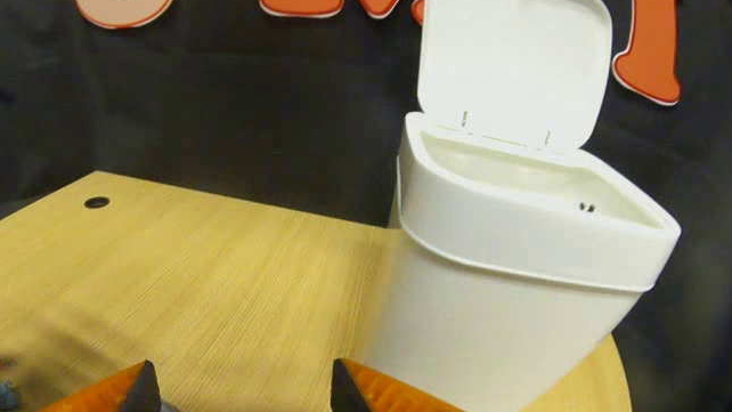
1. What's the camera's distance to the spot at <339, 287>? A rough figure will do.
It's roughly 44 centimetres from the lens.
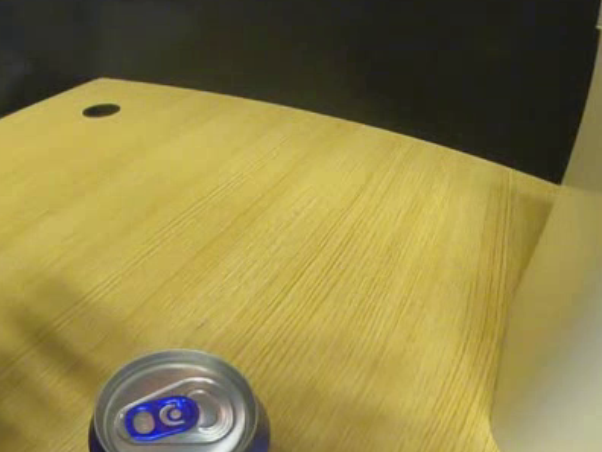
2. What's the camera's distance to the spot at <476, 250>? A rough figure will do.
It's roughly 35 centimetres from the lens.
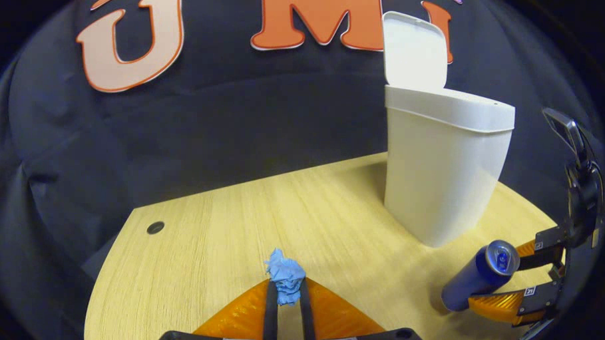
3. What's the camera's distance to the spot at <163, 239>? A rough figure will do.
It's roughly 33 centimetres from the lens.
